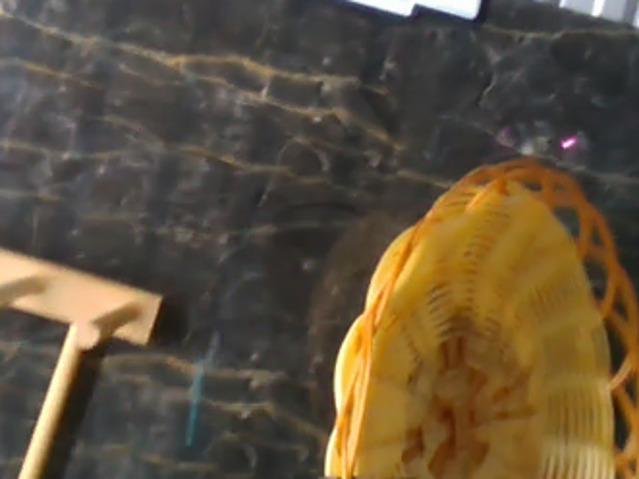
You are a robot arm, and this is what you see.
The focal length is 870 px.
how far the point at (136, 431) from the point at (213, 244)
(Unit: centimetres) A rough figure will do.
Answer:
9 cm
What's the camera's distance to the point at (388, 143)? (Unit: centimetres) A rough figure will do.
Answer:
42 cm
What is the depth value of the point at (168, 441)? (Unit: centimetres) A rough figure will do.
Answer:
41 cm
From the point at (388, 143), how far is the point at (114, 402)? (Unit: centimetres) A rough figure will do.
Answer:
18 cm
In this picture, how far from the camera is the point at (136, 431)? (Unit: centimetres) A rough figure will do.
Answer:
41 cm
